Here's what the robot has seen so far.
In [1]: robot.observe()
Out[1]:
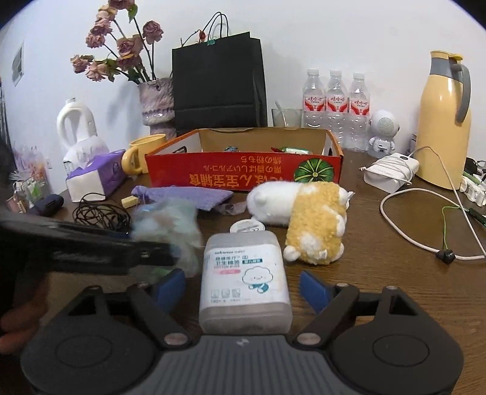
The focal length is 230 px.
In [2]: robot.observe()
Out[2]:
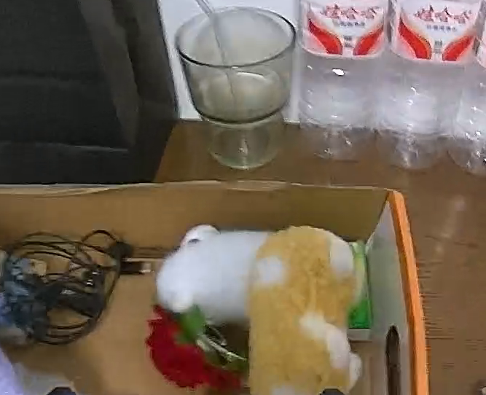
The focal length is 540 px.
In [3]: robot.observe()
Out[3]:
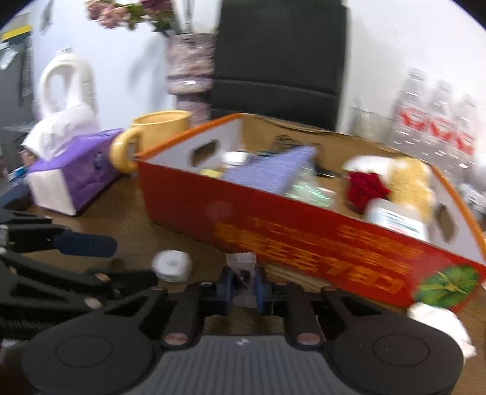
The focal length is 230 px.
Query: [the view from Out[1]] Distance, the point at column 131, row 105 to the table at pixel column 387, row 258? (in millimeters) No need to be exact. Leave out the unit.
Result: 955
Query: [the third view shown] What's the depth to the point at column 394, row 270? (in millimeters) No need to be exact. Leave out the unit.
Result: 129
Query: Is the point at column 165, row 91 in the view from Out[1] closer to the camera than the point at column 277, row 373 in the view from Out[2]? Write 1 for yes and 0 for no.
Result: 0
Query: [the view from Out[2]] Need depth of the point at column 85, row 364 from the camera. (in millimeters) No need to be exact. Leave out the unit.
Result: 324
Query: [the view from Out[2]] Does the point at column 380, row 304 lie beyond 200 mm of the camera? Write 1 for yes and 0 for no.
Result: 1
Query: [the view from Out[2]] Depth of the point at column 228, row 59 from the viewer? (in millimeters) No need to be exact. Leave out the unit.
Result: 408
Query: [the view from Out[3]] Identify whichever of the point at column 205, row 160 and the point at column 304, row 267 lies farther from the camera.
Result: point at column 205, row 160
